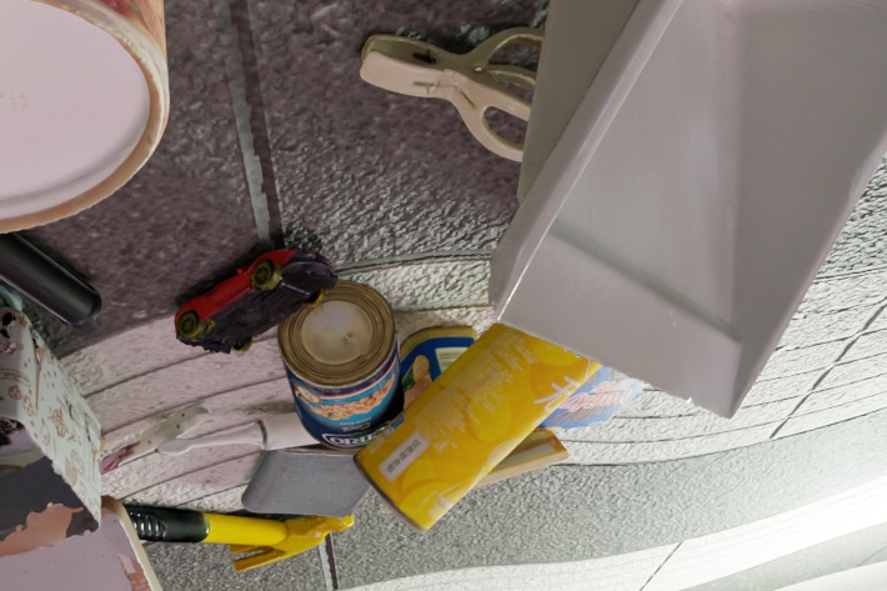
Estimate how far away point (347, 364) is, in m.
0.703
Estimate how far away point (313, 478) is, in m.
0.950
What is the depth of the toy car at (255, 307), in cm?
67.5
